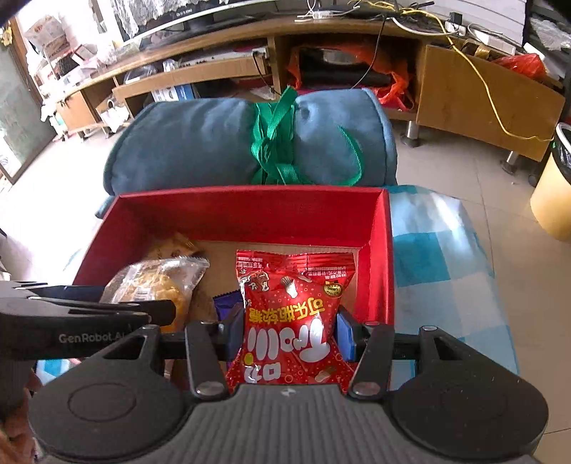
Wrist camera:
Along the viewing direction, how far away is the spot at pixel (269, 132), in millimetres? 266 millimetres
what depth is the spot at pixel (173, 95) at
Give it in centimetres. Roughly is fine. 82 centimetres
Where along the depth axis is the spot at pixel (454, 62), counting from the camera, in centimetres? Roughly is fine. 41 centimetres
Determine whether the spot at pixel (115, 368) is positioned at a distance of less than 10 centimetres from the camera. yes
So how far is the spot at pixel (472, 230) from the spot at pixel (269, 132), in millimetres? 245 millimetres
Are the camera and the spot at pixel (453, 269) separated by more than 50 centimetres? no
